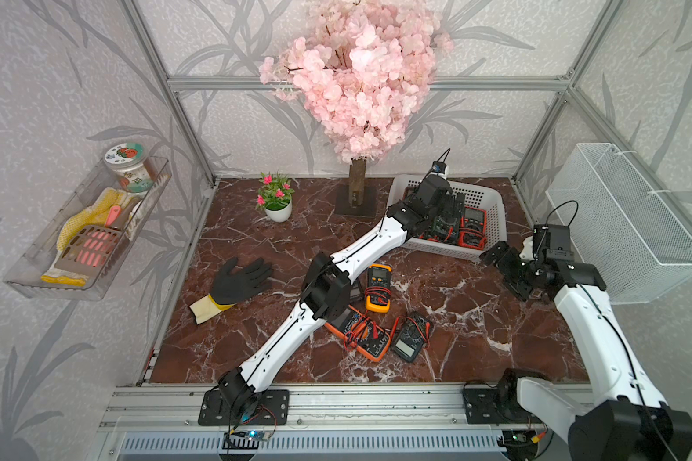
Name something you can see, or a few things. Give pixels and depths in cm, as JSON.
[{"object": "yellow ANENG multimeter", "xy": [378, 295], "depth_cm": 88.8}, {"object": "small black multimeter front", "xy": [409, 334], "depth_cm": 82.7}, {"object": "black tree base plate", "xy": [367, 211], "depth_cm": 113.2}]
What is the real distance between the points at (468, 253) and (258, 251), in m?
0.647
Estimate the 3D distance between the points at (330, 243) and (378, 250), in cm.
38.3
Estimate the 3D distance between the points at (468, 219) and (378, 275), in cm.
34.9
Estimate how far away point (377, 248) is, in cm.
68.7
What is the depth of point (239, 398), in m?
0.641
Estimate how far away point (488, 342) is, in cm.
85.1
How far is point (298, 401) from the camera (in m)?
0.768
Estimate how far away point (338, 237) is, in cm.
106.5
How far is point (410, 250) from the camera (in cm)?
103.0
